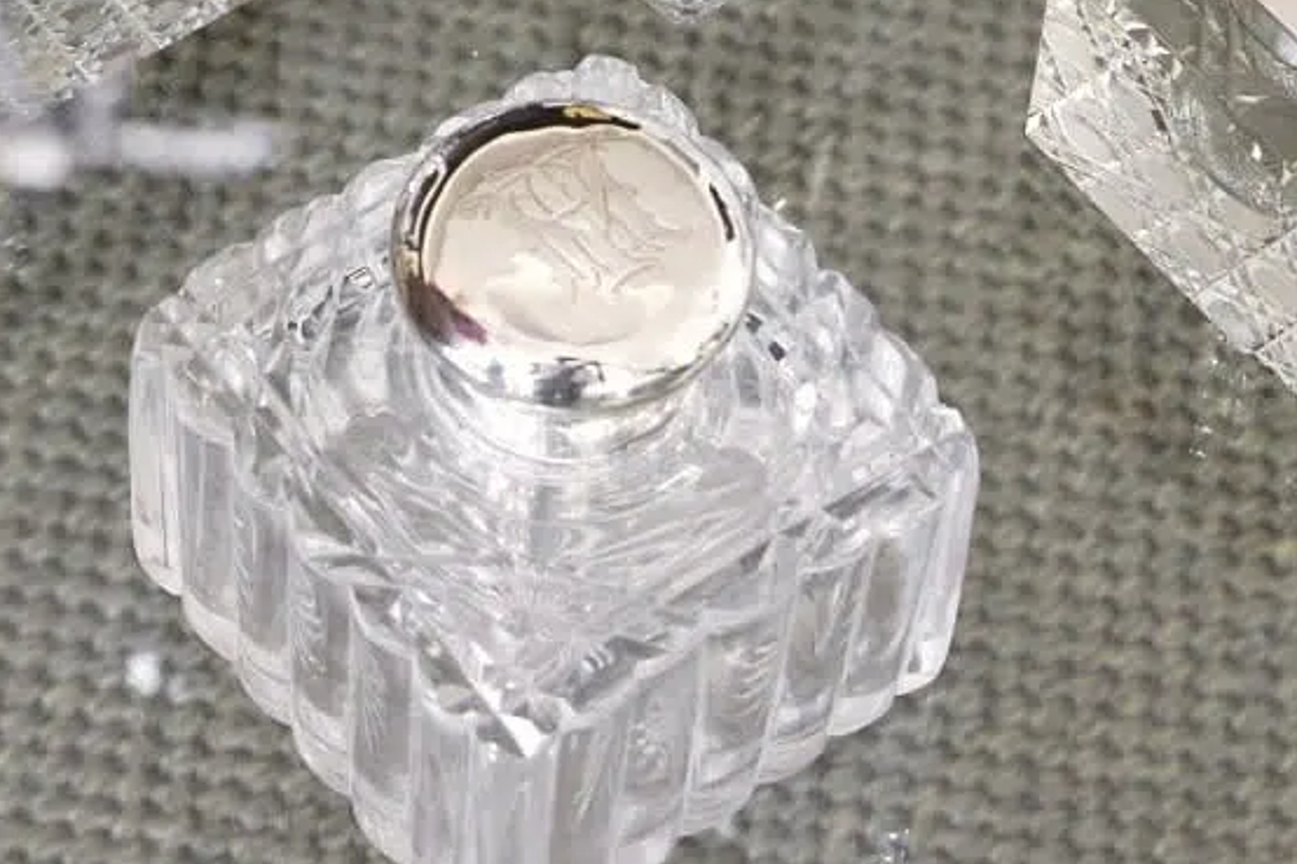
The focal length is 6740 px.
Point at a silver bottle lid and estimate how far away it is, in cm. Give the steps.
Location: (567, 256)
Opposite edges: (394, 225), (750, 289)
Size in pixels = √((750 - 394)² + (289 - 225)²) = 362 px
Real size ≈ 5.7 cm
Distance = focal length × real size / size in pixels = 6740 × 5.7 / 362 = 106.1 cm
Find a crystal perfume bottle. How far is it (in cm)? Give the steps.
Location: (546, 497)
Opposite edges: (197, 272), (881, 710)
Size in pixels = √((881 - 197)² + (710 - 272)²) = 812 px
Real size ≈ 13.3 cm
Distance = focal length × real size / size in pixels = 6740 × 13.3 / 812 = 110.4 cm
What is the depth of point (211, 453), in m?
1.132
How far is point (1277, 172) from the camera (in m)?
1.174
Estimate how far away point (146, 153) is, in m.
1.217
